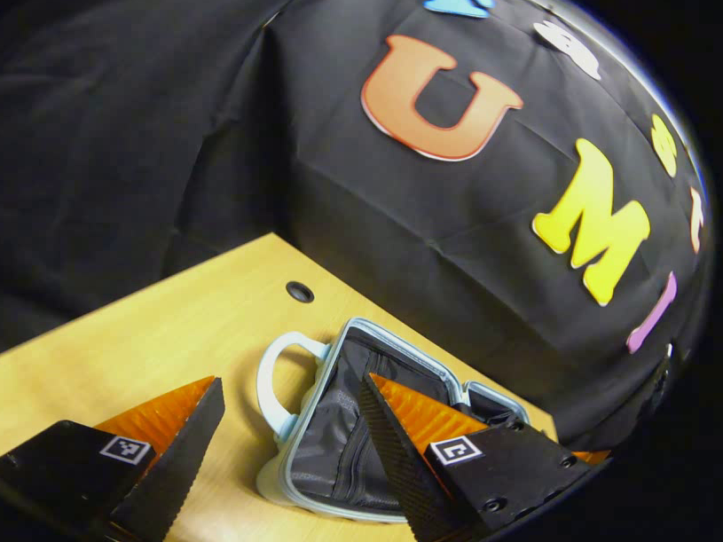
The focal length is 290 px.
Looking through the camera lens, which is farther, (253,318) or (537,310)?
(537,310)

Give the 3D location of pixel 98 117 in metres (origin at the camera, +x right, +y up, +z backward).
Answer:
(-0.427, 0.307, -0.253)

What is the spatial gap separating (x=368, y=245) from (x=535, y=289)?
15.43 inches

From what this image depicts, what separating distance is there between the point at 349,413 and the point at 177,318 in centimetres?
21.3

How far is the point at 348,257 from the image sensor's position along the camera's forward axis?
23.25 inches

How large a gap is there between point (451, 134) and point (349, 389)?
530 mm

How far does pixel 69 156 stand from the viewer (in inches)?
9.97

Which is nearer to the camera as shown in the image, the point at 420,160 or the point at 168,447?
the point at 168,447

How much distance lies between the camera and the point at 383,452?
9.9cm

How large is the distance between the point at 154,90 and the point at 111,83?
0.298ft

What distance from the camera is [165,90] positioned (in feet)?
1.05

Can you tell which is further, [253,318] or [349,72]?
[349,72]

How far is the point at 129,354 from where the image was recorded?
0.589 ft

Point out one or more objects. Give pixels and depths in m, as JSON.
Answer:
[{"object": "suitcase", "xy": [338, 445], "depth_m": 0.207}]

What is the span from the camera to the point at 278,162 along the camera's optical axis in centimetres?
53.2

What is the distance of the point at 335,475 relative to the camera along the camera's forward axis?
173 mm

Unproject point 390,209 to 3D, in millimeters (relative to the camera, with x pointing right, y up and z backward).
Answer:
(60, 134, -543)

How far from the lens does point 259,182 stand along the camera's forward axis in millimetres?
559
